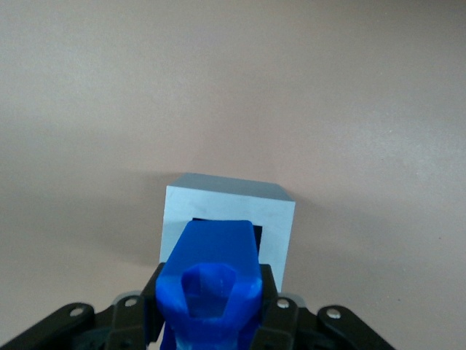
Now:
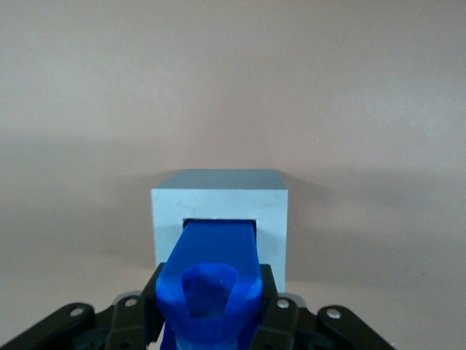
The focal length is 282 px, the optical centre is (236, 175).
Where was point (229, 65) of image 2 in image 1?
[248, 83]
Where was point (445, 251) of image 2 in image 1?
[419, 281]
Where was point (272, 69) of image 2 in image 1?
[287, 92]
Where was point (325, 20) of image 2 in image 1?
[340, 56]
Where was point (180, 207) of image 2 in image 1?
[191, 206]
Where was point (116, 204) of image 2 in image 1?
[118, 197]
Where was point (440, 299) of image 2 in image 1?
[410, 326]
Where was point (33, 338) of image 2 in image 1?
on the gripper
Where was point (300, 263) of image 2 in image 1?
[287, 277]
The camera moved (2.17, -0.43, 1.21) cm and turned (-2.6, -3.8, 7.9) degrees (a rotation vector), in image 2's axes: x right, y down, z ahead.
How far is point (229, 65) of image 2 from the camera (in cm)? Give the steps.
Match in image 1: (248, 83)
Lens distortion: small
Corrected for the turn = (248, 83) rotated by (2.6, 3.8, -7.9) degrees = (253, 66)
Shift in x = 253 − 229 = 24 px
Pixels from centre = 253 − 236 = 17 px
Depth = (focal length × move right − pixels from centre × move ahead) / shift = (282 × 2.17 − 17 × 1.21) / 24 = (611.94 − 20.57) / 24 = 591.37 / 24 = 24.6 cm
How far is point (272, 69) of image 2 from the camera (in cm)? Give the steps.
Match in image 1: (287, 92)
Lens distortion: small
Corrected for the turn = (287, 92) rotated by (2.6, 3.8, -7.9) degrees = (294, 69)
Shift in x = 294 − 272 = 22 px
Pixels from centre = 294 − 236 = 58 px
Depth = (focal length × move right − pixels from centre × move ahead) / shift = (282 × 2.17 − 58 × 1.21) / 22 = (611.94 − 70.18) / 22 = 541.76 / 22 = 24.6 cm
